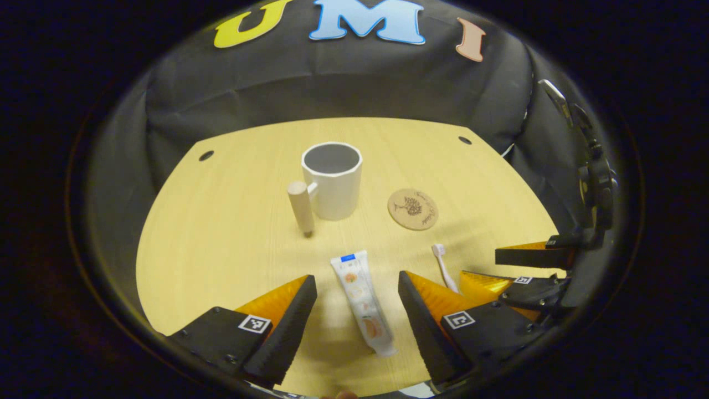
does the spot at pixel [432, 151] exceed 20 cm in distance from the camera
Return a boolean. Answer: true
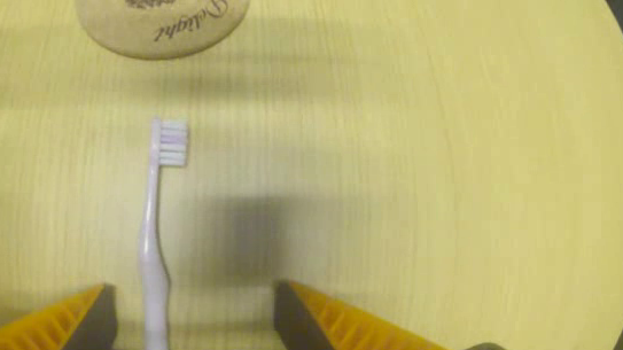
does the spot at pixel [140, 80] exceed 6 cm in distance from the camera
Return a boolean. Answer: true
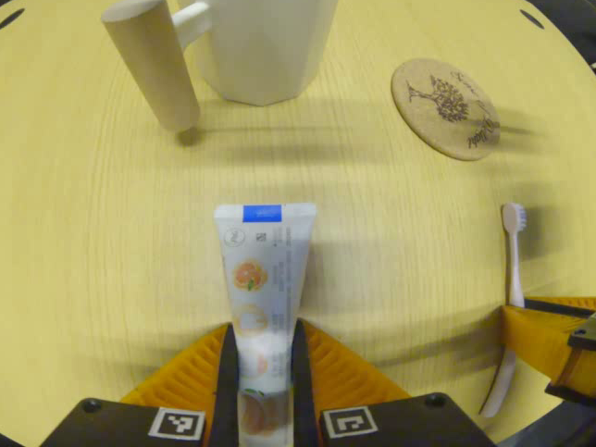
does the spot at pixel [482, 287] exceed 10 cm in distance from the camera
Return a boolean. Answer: true
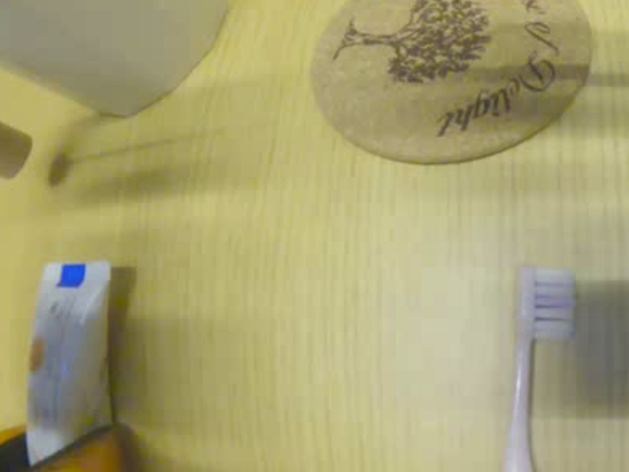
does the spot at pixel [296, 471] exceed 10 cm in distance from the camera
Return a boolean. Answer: true
